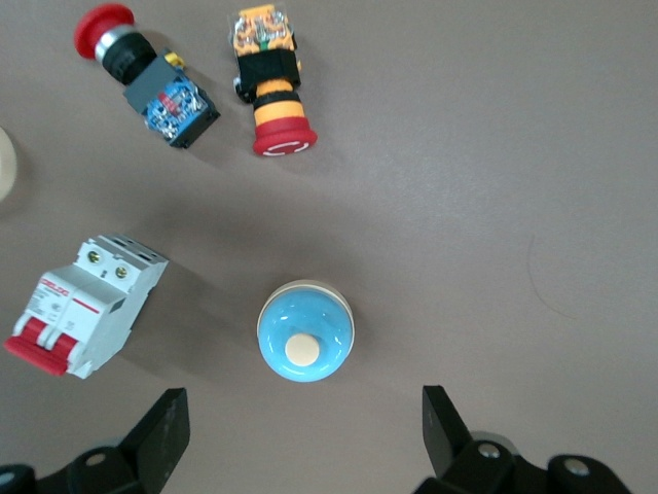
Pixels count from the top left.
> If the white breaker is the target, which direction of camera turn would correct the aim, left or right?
left
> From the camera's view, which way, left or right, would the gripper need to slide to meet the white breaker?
left
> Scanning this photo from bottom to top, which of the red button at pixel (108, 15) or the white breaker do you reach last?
the red button
